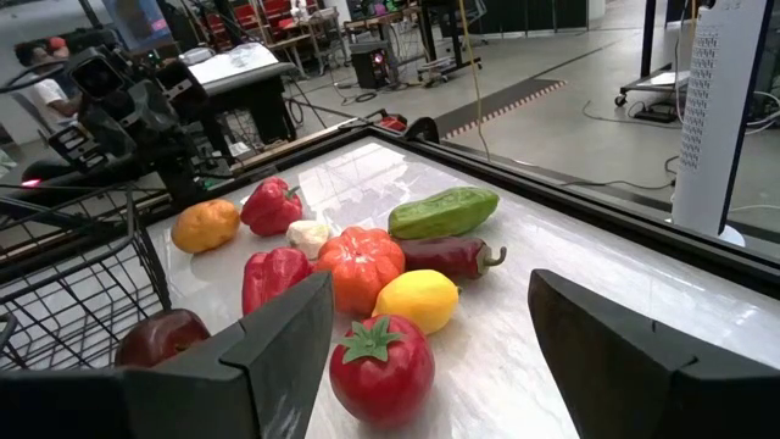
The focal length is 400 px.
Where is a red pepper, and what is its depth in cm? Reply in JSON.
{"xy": [272, 211], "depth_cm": 53.0}
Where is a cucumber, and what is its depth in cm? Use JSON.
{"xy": [447, 214], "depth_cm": 42.3}
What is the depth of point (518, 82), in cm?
428.2
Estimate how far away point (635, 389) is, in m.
0.065
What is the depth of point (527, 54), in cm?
506.6
